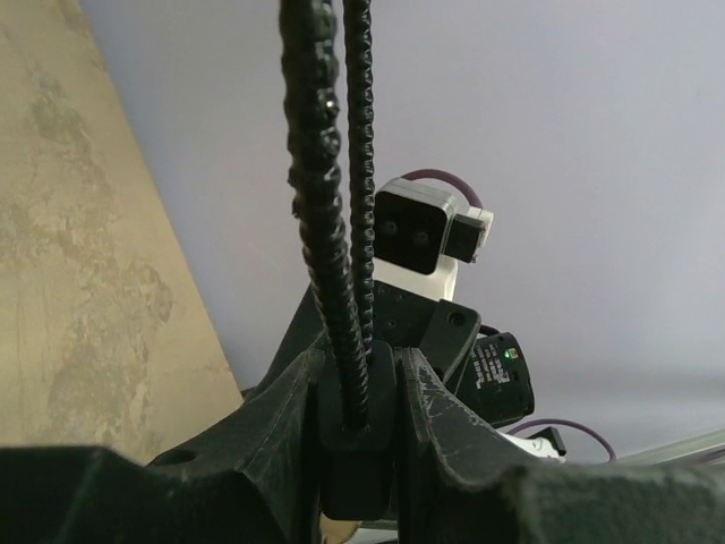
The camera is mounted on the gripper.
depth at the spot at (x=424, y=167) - 68.0 cm
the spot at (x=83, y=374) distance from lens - 44.8 cm
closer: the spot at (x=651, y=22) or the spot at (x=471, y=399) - the spot at (x=471, y=399)
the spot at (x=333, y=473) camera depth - 10.5 cm
